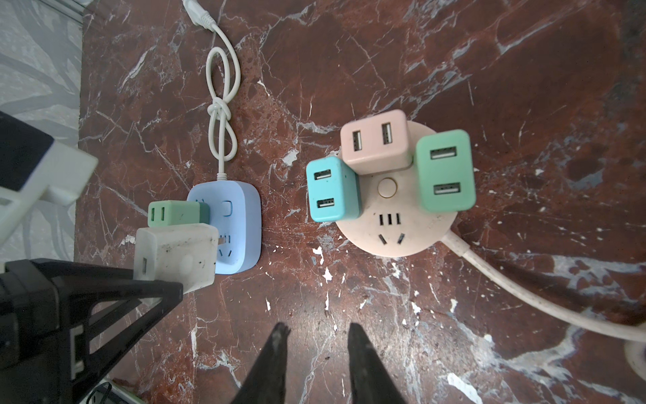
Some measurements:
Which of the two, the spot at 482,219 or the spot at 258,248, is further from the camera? The spot at 258,248.
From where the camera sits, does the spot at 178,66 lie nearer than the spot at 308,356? No.
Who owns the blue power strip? Can't tell from the photo
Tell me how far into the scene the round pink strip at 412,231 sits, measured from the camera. ~169 mm.
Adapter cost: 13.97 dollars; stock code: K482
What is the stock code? The stock code is K482.
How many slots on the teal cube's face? Two
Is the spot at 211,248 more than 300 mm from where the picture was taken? No.
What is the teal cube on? The round pink power strip
